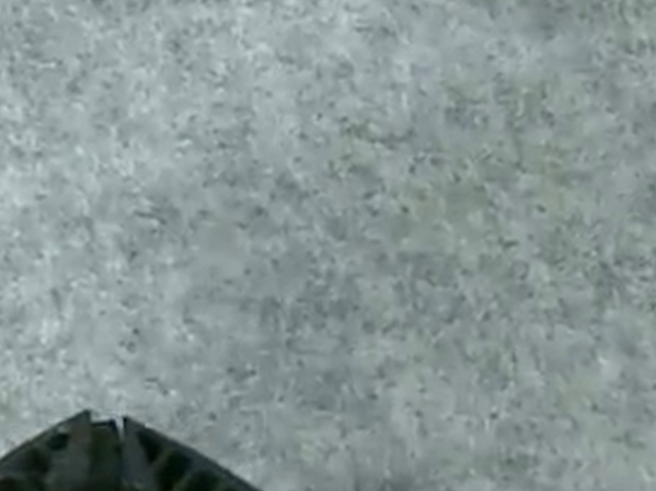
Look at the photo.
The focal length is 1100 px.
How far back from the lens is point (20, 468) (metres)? 0.118 metres
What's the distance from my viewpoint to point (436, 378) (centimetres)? 16.3 centimetres
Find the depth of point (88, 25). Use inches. 6.4 inches
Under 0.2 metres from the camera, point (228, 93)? Yes
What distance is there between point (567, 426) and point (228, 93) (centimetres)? 7.0 centimetres
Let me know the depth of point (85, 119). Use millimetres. 162 millimetres
